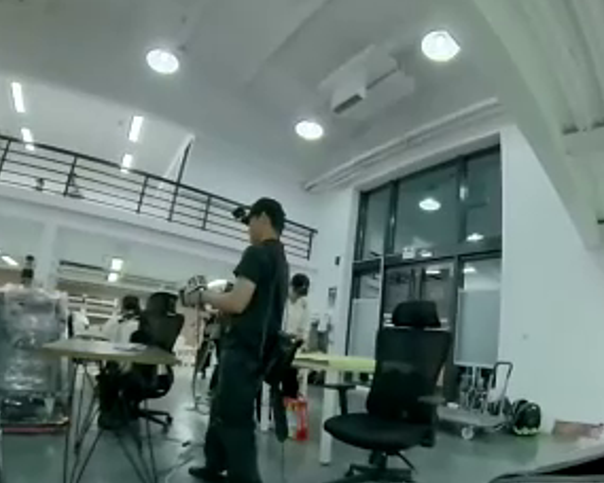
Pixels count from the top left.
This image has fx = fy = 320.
Need the farther of point column 452, row 422 and point column 414, row 475 from the camera. Reply in plain English.
Answer:
Point column 452, row 422, by depth.
How far away from the viewer does point column 240, row 412 sit? Reply in plain English.
Answer:
I'd say 4.6 ft.
Is the separation between point column 549, row 380 and the camera under 5 ft? Return a boolean.
Answer:
False
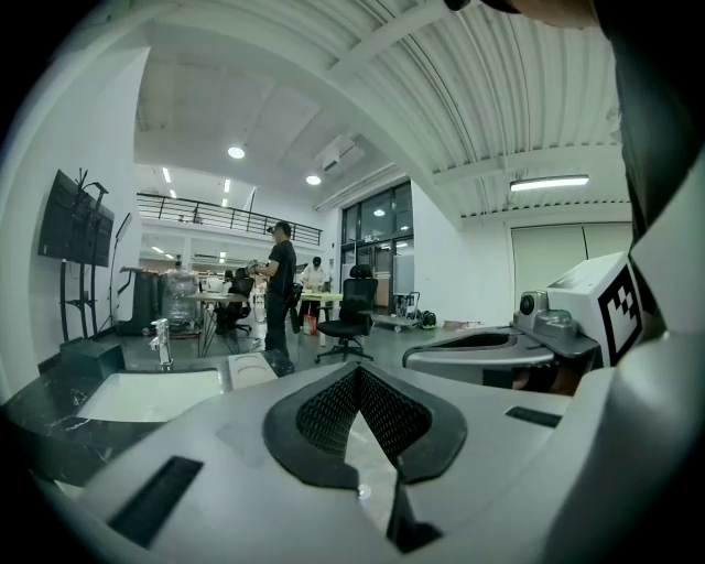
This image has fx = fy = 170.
Need the farther of point column 490, row 267 and point column 257, row 217 from the camera. Reply in plain English.
Answer:
Point column 257, row 217, by depth.
How far away from the viewer does point column 251, row 176 sit? Reply in plain English.
Answer:
I'd say 15.4 ft.
Is the separation between point column 416, row 225 and the camera under 9 ft? Return a boolean.
Answer:
False
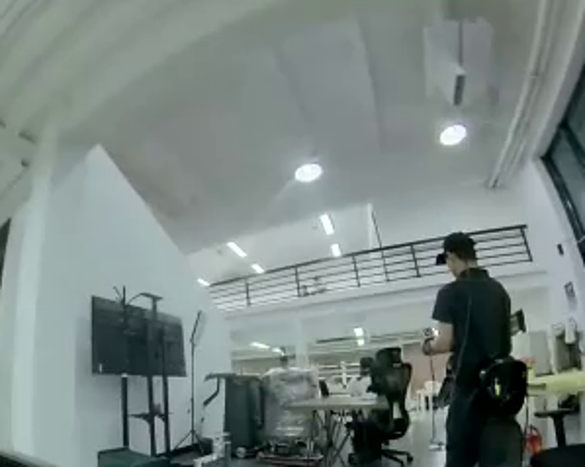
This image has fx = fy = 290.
Need the farther of point column 312, row 446 and point column 341, row 118 from the camera. Reply in plain English.
Answer:
Point column 341, row 118, by depth.
How far away from the viewer does point column 124, row 286 sit? Reply in plain English.
Answer:
I'd say 7.9 ft.
Is the separation between point column 360, row 391 and the camera under 20 ft? Return a boolean.
Answer:
True
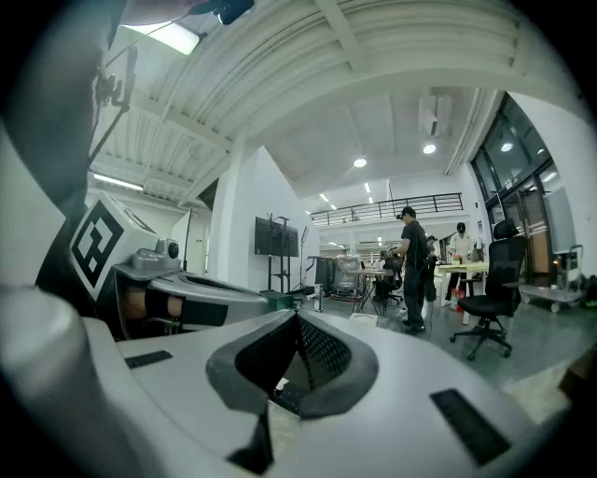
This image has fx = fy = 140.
Need the farther of point column 196, row 198 and point column 386, row 179 from the camera. Reply in plain English.
Answer:
Point column 386, row 179, by depth.
How far away from the viewer does point column 185, row 172 sit? Reply in plain English.
Answer:
I'd say 7.0 ft.
Is the separation between point column 342, row 185 and the camera under 30 ft? Return a boolean.
Answer:
True
